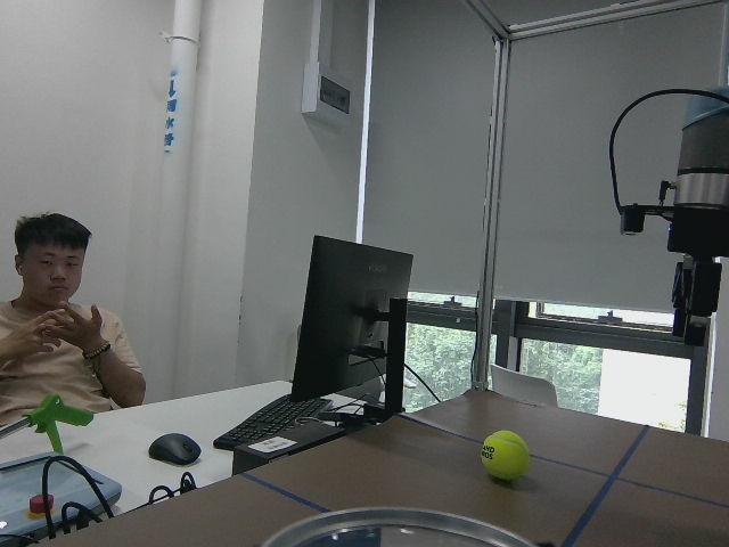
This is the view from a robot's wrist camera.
Imagine someone sliding the springy tennis ball near <505, 450> over to the monitor near <355, 304>. Right or left, in the image?
Answer: left
In this photo, would you say the monitor near <355, 304> is down or up from the springy tennis ball near <505, 450>?
Answer: up
width of the springy tennis ball near <505, 450> more than 0.2 meters? (yes/no)
Answer: No
When the monitor near <355, 304> is moved over to the springy tennis ball near <505, 450>, does it end up farther from the camera or closer to it?
Answer: closer
